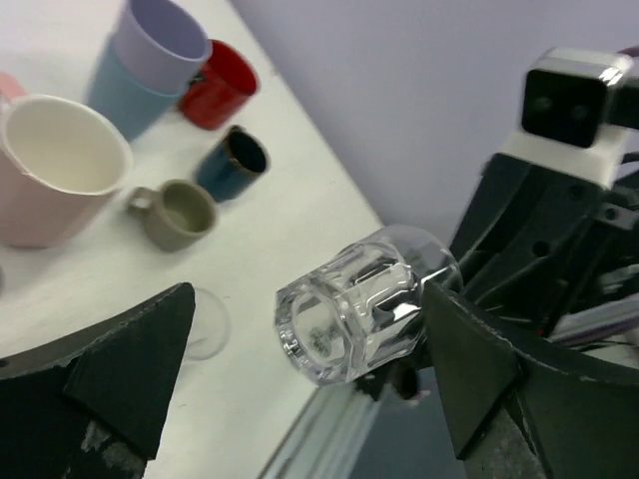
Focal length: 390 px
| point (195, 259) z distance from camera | 438 mm |
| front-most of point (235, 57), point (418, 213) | Point (235, 57) |
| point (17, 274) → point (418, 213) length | 684 mm |
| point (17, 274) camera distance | 308 mm |
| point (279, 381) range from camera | 447 mm |
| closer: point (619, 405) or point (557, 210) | Point (619, 405) |
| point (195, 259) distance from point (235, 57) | 298 mm |
